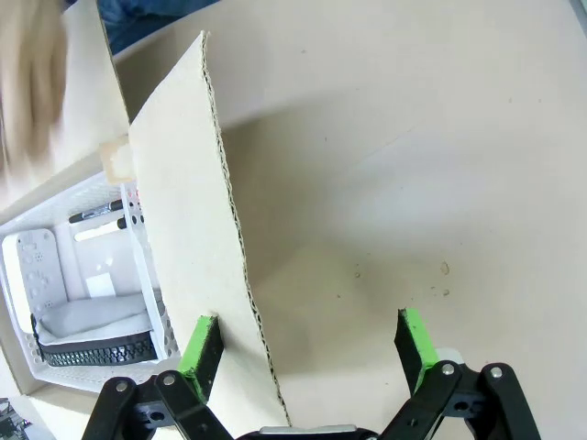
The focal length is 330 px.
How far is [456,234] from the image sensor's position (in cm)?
25.9

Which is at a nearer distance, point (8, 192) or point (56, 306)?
point (8, 192)

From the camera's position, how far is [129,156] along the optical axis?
0.209 meters

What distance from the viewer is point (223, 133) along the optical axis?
11.85 inches

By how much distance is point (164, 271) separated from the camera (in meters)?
0.175

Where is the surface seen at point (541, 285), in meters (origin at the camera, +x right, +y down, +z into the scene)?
(0.228, 0.054, 0.241)

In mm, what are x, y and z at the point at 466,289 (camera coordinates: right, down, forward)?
(151, 55, 261)

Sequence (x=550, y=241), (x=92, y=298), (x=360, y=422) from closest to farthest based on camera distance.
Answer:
(x=550, y=241) → (x=360, y=422) → (x=92, y=298)

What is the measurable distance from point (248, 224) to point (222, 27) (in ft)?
0.666

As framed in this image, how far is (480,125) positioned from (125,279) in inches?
15.66

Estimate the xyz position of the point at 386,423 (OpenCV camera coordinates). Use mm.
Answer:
(95, 202, 291)

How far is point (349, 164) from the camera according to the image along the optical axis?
276 millimetres

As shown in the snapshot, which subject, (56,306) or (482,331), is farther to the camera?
(56,306)

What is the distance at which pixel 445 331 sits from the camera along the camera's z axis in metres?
0.269

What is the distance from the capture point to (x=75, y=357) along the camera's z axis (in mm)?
288

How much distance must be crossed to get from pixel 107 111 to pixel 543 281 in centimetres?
39.5

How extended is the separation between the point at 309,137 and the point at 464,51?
16.4 centimetres

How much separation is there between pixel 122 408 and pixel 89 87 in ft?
0.766

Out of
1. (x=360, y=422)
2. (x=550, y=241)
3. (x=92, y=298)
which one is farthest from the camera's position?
(x=92, y=298)

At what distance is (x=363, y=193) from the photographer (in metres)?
0.276

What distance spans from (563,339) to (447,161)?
0.219m

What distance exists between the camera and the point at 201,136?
123 mm

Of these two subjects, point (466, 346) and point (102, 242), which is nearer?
point (466, 346)
